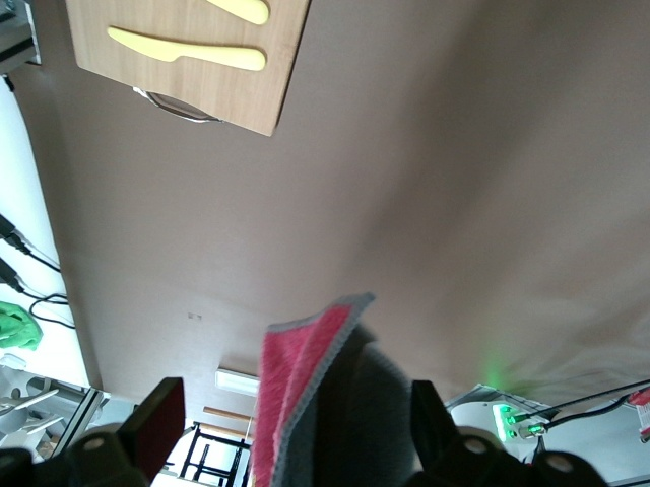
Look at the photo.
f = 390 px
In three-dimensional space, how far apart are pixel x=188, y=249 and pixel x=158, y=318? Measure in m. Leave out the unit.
0.289
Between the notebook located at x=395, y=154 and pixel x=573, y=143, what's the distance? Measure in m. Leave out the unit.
Not visible.
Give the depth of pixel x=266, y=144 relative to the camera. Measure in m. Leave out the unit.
0.513
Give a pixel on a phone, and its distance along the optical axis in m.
Not in view.
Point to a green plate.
Not in frame.
